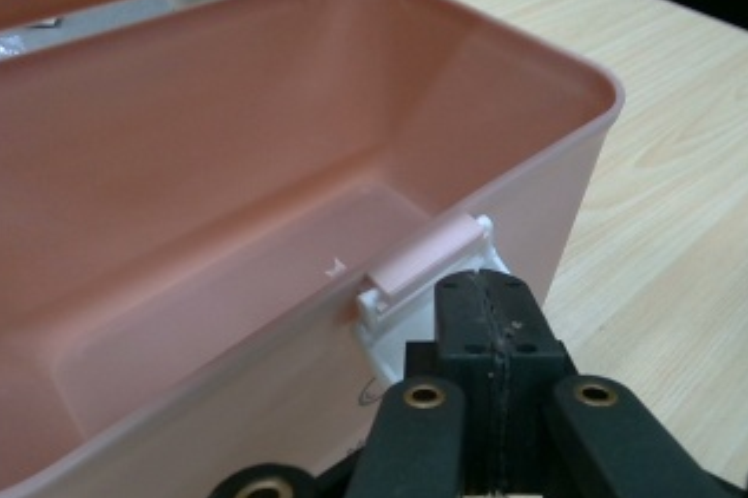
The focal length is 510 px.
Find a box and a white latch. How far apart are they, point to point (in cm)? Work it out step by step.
Box: at (201, 164), depth: about 24.3 cm
White latch: at (456, 249), depth: about 11.6 cm
Difference in the image plane: about 12.6 cm
Depth difference = 24.3 - 11.6 = 12.7 cm
Total distance = sqrt(difference in the image plane^2 + depth difference^2) = sqrt(12.6^2 + 12.7^2) = 17.9 cm
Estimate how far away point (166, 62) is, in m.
0.208
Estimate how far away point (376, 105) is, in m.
0.286
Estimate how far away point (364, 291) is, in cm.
11.7
